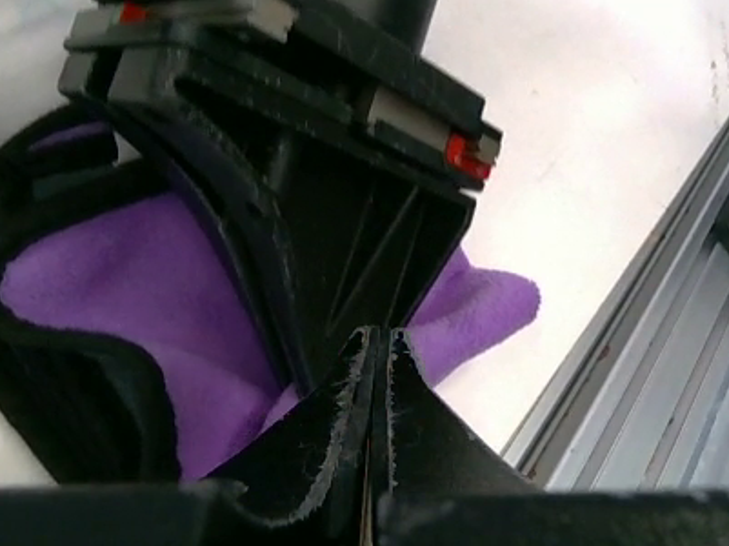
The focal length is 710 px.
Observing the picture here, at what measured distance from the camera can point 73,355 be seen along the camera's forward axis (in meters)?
0.201

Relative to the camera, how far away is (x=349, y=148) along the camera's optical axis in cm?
16.7

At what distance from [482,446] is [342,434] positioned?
18mm

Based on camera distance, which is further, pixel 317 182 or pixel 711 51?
pixel 711 51

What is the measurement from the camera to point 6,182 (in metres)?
0.202

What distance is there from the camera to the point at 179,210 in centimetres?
22.3

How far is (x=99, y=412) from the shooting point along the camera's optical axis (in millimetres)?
202

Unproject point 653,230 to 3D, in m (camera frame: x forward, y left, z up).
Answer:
(0.365, -0.154, 0.022)

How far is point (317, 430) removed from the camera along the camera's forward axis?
93 mm

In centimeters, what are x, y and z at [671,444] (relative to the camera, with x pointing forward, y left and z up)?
(32.1, -14.2, -7.9)

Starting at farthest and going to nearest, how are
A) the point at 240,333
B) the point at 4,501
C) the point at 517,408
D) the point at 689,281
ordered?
the point at 689,281 → the point at 517,408 → the point at 240,333 → the point at 4,501

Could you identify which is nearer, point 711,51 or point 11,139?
point 11,139

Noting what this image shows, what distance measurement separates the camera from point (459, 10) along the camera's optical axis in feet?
1.103

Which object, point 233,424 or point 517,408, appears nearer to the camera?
point 233,424

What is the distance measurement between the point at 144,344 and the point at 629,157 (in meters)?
0.277

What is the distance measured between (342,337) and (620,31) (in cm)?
30.8

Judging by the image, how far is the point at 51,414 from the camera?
0.201 m

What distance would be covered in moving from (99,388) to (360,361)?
0.110m

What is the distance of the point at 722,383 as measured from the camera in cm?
35.1

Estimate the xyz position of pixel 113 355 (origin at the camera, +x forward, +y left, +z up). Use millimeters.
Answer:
(201, 68, -22)

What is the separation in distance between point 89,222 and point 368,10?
4.03 inches

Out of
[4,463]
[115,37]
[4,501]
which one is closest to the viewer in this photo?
[4,501]

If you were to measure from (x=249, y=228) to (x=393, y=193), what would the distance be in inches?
1.53
